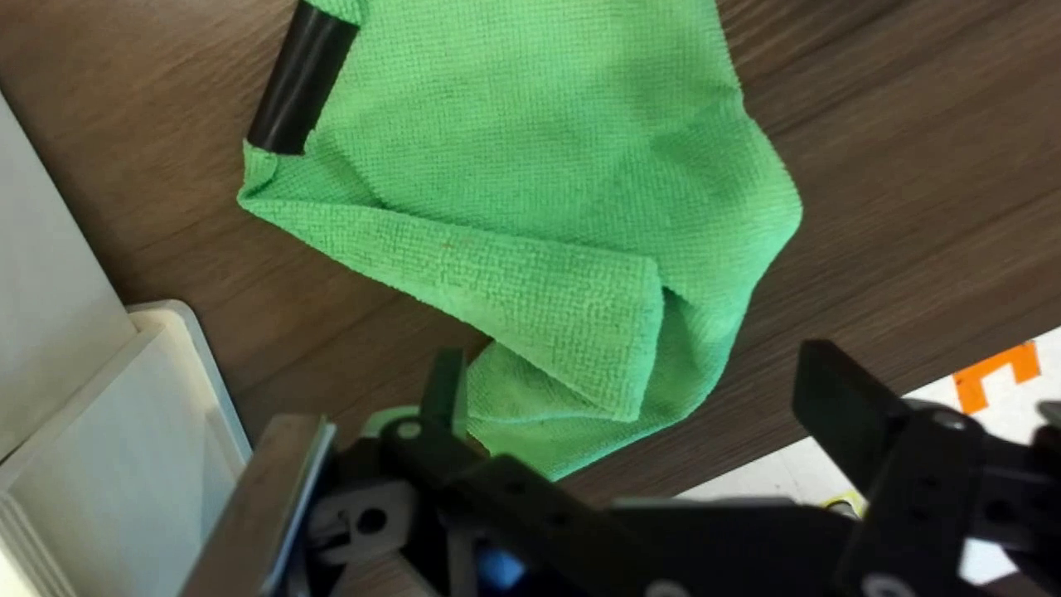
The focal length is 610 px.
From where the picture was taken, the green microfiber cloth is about 20.3 centimetres away.
